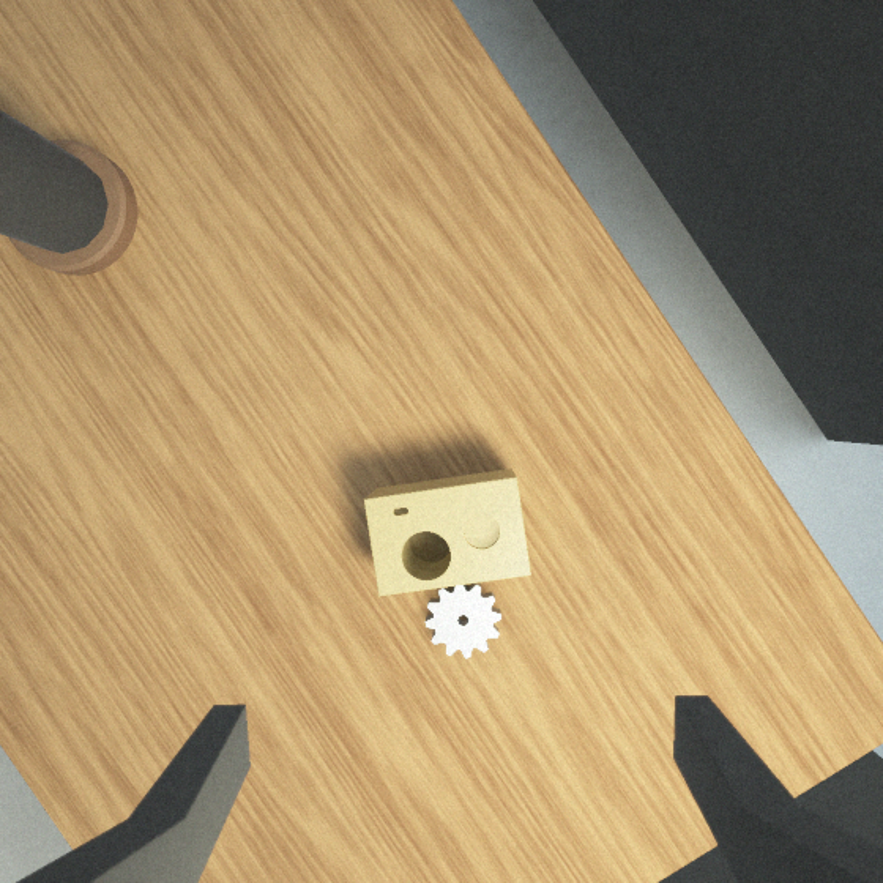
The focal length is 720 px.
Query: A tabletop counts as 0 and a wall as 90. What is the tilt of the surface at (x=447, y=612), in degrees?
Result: 0 deg
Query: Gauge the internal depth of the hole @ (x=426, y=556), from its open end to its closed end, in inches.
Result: 2.2 inches
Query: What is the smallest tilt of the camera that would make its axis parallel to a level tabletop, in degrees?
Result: 86 deg
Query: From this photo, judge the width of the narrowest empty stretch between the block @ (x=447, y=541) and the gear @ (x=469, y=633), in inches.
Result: 0.4 inches
